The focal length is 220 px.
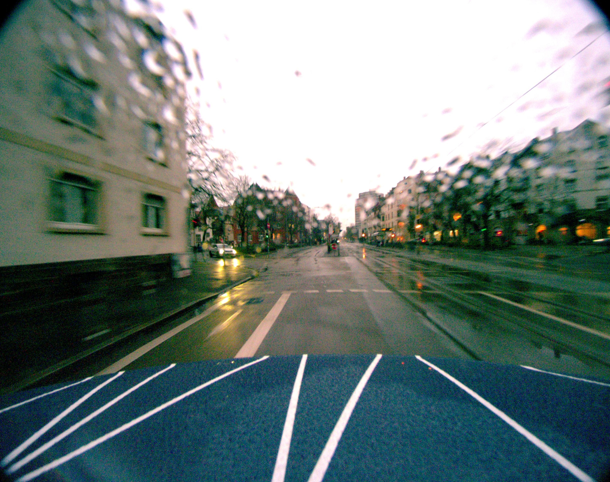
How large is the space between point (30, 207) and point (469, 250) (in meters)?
30.9

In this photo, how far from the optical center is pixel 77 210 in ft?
21.9

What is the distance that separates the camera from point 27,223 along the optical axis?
528 centimetres

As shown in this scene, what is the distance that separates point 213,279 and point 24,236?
586cm

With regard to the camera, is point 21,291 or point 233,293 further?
point 233,293

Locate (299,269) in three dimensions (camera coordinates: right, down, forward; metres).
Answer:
(-0.33, 1.76, 13.30)

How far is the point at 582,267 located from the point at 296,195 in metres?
69.1

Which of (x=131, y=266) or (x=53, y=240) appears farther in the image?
(x=131, y=266)

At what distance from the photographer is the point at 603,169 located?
119 feet

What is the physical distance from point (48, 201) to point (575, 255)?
28092 mm

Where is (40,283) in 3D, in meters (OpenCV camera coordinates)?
(-6.48, 1.04, 5.41)

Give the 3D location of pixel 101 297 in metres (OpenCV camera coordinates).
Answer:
(-6.20, 1.73, 6.69)

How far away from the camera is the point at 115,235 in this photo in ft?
24.1

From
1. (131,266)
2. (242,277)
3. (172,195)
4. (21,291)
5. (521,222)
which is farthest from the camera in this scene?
(521,222)

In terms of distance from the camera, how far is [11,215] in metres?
5.02

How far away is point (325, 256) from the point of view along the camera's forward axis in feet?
67.6

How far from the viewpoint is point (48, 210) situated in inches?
221

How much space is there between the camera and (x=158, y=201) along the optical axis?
9.34m

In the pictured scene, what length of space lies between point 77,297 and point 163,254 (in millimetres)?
3383

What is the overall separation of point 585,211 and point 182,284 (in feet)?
197

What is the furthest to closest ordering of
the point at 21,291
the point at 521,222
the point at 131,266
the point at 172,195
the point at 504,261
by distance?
the point at 521,222 → the point at 504,261 → the point at 172,195 → the point at 131,266 → the point at 21,291

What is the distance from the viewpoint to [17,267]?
200 inches

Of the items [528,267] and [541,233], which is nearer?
[528,267]
